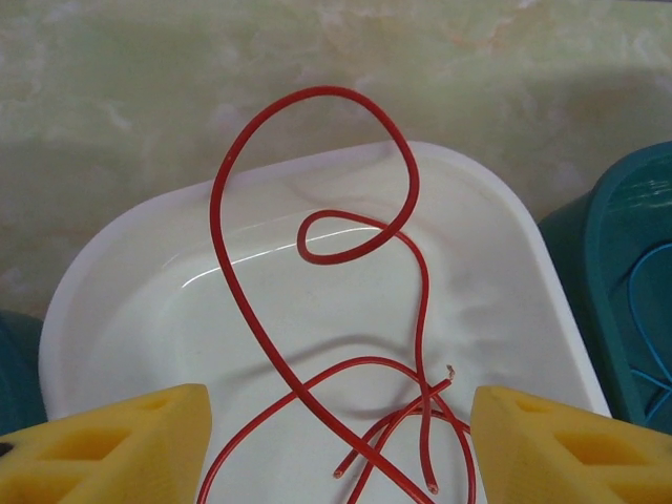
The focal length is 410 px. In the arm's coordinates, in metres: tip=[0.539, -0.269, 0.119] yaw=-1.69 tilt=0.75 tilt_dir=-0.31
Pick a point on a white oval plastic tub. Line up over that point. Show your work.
White oval plastic tub: pixel (143, 317)
Going straight down, the gripper lands at: (304, 363)
Error right in the picture ≈ -0.066 m
Error up in the picture ≈ 0.017 m
Picture right, in the arm's axes = (cos(yaw), sin(yaw)) = (cos(-1.69), sin(-1.69)) = (-0.119, -0.993)
Picture up, in the arm's axes = (-sin(yaw), cos(yaw)) = (0.993, -0.119)
Move = error right × picture right + error up × picture up = -0.066 × (-0.119, -0.993) + 0.017 × (0.993, -0.119) = (0.025, 0.064) m
Target = tip + move = (0.539, -0.269) + (0.025, 0.064) = (0.564, -0.205) m
Distance to move = √(0.025² + 0.064²) = 0.069 m
Lined up to begin with (within 0.02 m)? 0.069 ≥ 0.02, so no
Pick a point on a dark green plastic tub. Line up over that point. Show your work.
Dark green plastic tub: pixel (586, 254)
Going straight down, the gripper lands at: (304, 363)
Error right in the picture ≈ 0.094 m
Error up in the picture ≈ 0.040 m
Picture right, in the arm's axes = (cos(yaw), sin(yaw)) = (cos(-1.69), sin(-1.69)) = (-0.119, -0.993)
Picture up, in the arm's axes = (-sin(yaw), cos(yaw)) = (0.993, -0.119)
Move = error right × picture right + error up × picture up = 0.094 × (-0.119, -0.993) + 0.040 × (0.993, -0.119) = (0.029, -0.098) m
Target = tip + move = (0.539, -0.269) + (0.029, -0.098) = (0.568, -0.367) m
Distance to move = √(0.029² + (-0.098)²) = 0.102 m
Lined up to begin with (within 0.02 m)? 0.102 ≥ 0.02, so no
